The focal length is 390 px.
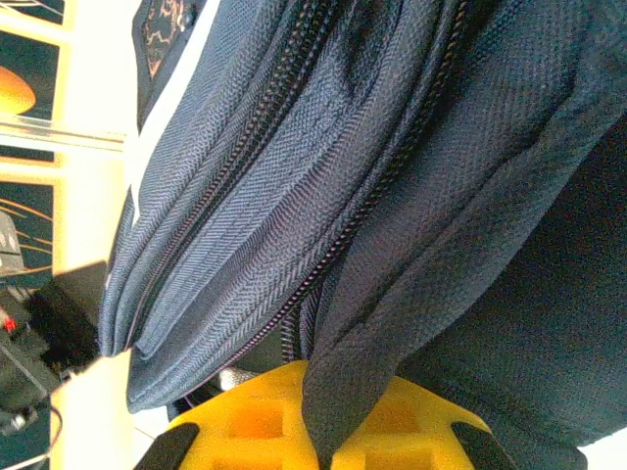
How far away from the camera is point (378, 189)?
7.1 centimetres

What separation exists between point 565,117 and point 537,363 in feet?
0.190

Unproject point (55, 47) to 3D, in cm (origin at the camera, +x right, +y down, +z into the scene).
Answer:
(-35.5, -26.4, 52.7)

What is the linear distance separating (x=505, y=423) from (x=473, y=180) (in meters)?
0.064

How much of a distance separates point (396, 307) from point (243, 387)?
0.036 meters

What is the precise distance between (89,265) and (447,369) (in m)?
0.258

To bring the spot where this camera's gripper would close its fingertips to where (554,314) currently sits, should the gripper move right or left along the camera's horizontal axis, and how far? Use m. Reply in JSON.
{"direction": "right", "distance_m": 0.052}

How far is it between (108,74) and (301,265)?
646mm

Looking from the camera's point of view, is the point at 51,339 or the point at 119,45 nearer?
the point at 51,339

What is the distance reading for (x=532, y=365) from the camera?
0.290 ft

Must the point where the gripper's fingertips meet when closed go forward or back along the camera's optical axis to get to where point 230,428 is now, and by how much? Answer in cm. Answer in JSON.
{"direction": "back", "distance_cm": 2.9}

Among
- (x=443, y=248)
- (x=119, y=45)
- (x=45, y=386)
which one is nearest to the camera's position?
(x=443, y=248)

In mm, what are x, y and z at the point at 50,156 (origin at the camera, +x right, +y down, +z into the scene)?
(-486, -153, 708)

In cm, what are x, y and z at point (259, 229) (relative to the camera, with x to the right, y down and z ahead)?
(-1.2, -0.2, 8.8)

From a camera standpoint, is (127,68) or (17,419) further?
(127,68)

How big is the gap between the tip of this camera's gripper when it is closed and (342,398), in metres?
0.035

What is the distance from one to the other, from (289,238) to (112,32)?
1.872 feet

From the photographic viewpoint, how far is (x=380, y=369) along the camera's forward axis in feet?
0.196

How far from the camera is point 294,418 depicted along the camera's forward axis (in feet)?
0.214

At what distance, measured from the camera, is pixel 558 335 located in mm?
87

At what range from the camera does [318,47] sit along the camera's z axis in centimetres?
7.3

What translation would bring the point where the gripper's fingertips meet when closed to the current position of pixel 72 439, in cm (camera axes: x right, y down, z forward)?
(-39.1, 29.0, 52.8)

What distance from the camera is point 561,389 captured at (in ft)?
0.285

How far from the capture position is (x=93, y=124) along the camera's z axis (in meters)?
0.711

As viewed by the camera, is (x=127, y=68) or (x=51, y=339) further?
(x=127, y=68)

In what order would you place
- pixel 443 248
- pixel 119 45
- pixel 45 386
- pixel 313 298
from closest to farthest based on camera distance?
pixel 443 248 < pixel 313 298 < pixel 45 386 < pixel 119 45

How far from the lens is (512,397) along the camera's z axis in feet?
0.295
